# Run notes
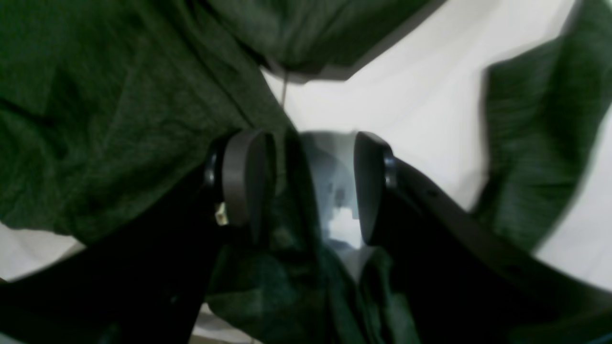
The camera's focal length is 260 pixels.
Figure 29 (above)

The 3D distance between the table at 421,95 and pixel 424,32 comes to 27 millimeters.
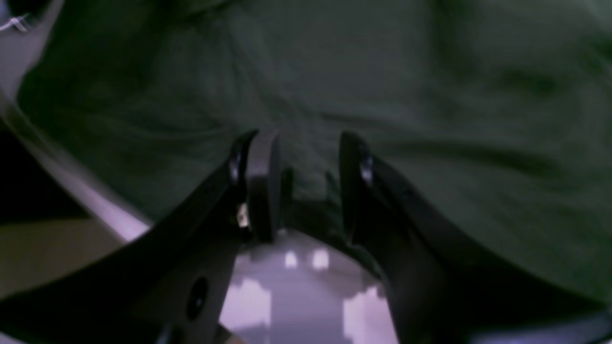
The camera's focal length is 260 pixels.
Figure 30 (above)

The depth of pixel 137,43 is 274 millimeters.
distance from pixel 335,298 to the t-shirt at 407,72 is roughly 202 millimeters
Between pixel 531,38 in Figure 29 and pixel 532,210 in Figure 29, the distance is 83 millimeters.
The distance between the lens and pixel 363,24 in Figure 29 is 113 millimeters.
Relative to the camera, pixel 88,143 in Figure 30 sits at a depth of 288 millimeters.
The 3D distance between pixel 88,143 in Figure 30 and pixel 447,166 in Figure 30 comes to 364 millimeters.
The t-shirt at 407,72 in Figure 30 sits 212 millimeters from the camera.
